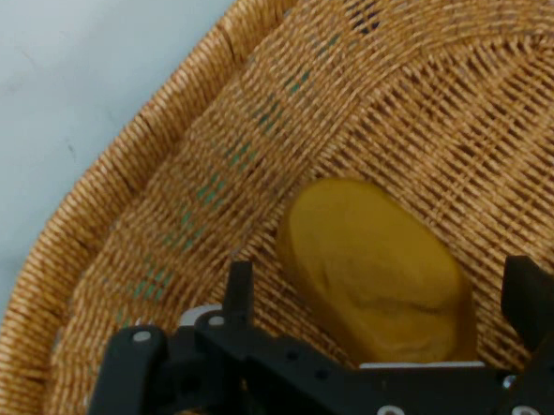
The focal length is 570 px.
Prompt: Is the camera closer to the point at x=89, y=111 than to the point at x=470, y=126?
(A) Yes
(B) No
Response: (B) No

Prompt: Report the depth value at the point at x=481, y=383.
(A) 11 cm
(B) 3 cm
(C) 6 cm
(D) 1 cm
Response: (A) 11 cm

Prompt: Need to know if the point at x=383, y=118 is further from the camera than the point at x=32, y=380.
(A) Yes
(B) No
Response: (A) Yes

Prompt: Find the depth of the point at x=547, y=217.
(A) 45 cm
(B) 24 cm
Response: (B) 24 cm

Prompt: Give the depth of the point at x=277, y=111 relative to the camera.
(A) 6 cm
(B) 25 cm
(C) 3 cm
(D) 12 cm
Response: (B) 25 cm

